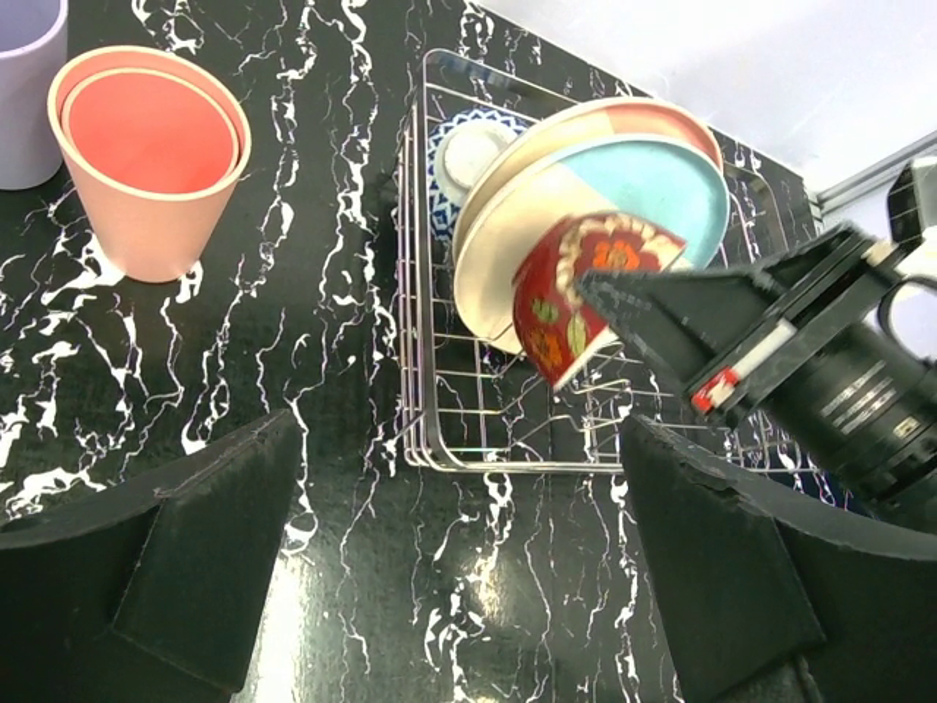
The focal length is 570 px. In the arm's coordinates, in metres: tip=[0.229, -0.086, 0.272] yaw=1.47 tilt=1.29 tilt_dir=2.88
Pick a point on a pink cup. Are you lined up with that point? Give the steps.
Pink cup: pixel (154, 227)
Going straight down, the gripper lands at: (270, 520)
Offset right in the image: about -0.095 m
Offset up in the image: about 0.134 m
Image right, in the arm's axes = (cos(yaw), sin(yaw)) = (cos(1.47), sin(1.47)) = (0.101, 0.995)
Image up, in the arm's axes = (-sin(yaw), cos(yaw)) = (-0.995, 0.101)
Move = offset right * image right + offset up * image up = -0.095 * (0.101, 0.995) + 0.134 * (-0.995, 0.101) = (-0.143, -0.081) m
Goal = tip + move = (0.229, -0.086) + (-0.143, -0.081) = (0.086, -0.167) m
Distance to move = sqrt((-0.143)^2 + (-0.081)^2) = 0.164 m
Lined up (within 0.02 m)? 0.164 >= 0.02, so no
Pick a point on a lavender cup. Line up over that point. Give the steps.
Lavender cup: pixel (37, 65)
Going straight down, the gripper lands at: (270, 520)
Offset right in the image: about -0.156 m
Offset up in the image: about 0.191 m
Image right, in the arm's axes = (cos(yaw), sin(yaw)) = (cos(1.47), sin(1.47)) = (0.101, 0.995)
Image up, in the arm's axes = (-sin(yaw), cos(yaw)) = (-0.995, 0.101)
Move = offset right * image right + offset up * image up = -0.156 * (0.101, 0.995) + 0.191 * (-0.995, 0.101) = (-0.206, -0.136) m
Goal = tip + move = (0.229, -0.086) + (-0.206, -0.136) = (0.023, -0.222) m
Distance to move = sqrt((-0.206)^2 + (-0.136)^2) = 0.247 m
Already lined up (within 0.02 m)? 0.247 >= 0.02, so no
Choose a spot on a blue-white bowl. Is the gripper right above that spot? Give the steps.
Blue-white bowl: pixel (473, 138)
Going straight down, the gripper lands at: (270, 520)
Offset right in the image: about 0.086 m
Offset up in the image: about 0.262 m
Image right, in the arm's axes = (cos(yaw), sin(yaw)) = (cos(1.47), sin(1.47)) = (0.101, 0.995)
Image up, in the arm's axes = (-sin(yaw), cos(yaw)) = (-0.995, 0.101)
Move = offset right * image right + offset up * image up = 0.086 * (0.101, 0.995) + 0.262 * (-0.995, 0.101) = (-0.252, 0.112) m
Goal = tip + move = (0.229, -0.086) + (-0.252, 0.112) = (-0.023, 0.026) m
Distance to move = sqrt((-0.252)^2 + 0.112^2) = 0.276 m
Lined up (within 0.02 m)? 0.276 >= 0.02, so no
